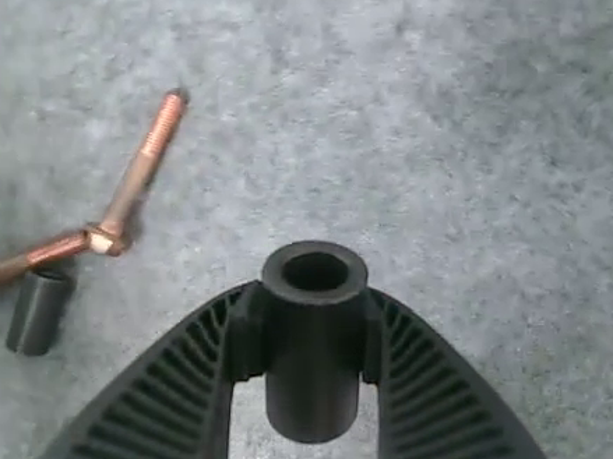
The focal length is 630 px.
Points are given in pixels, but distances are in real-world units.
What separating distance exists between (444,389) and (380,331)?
23mm

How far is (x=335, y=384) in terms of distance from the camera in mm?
126

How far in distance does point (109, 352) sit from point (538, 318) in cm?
18.1

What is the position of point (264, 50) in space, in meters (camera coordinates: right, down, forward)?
(-0.018, -0.077, 0.270)

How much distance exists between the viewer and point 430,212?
0.248 meters

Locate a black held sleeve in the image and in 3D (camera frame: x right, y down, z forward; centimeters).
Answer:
[313, 396], at (0.1, 3.3, 12.8)

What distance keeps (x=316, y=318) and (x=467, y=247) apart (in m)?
0.143

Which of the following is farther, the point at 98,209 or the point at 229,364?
the point at 98,209

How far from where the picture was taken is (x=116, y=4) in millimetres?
290

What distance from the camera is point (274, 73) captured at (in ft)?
0.879

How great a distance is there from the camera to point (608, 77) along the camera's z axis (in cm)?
23.1

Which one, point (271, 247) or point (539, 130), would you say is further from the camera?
point (271, 247)

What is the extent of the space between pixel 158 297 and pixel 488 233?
5.61 inches

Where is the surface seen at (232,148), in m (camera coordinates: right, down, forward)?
(-0.032, -0.035, 0.272)

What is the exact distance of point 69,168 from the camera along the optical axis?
29.3 cm

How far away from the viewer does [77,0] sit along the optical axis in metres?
0.296

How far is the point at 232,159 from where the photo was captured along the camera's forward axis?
0.272 metres

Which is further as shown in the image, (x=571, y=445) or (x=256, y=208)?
(x=256, y=208)
